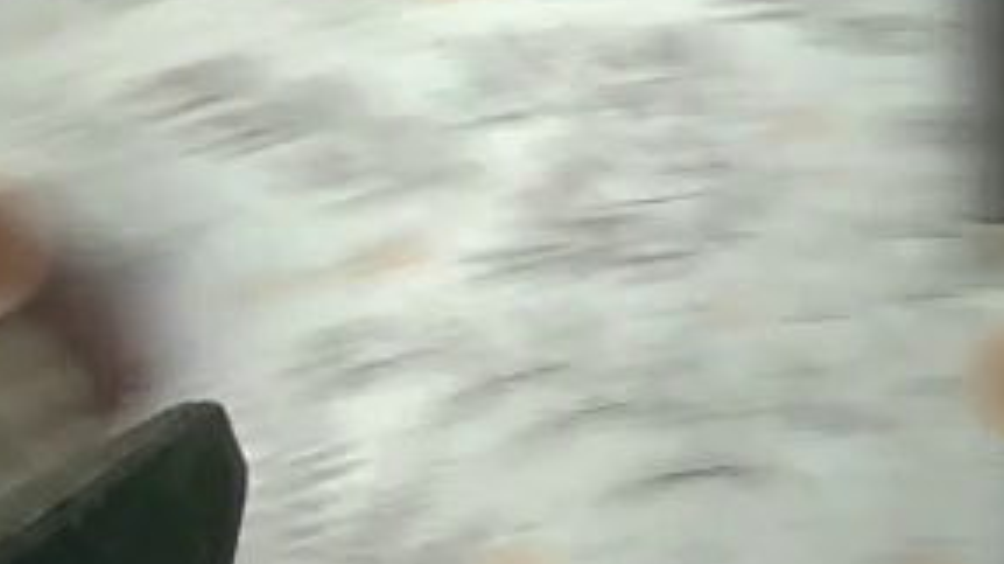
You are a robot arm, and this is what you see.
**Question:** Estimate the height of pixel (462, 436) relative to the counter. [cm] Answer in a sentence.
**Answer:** It's 0.0 cm up.

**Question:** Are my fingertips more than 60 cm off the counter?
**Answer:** nope

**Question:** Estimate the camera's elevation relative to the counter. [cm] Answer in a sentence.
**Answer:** The camera is at 41.7 cm.

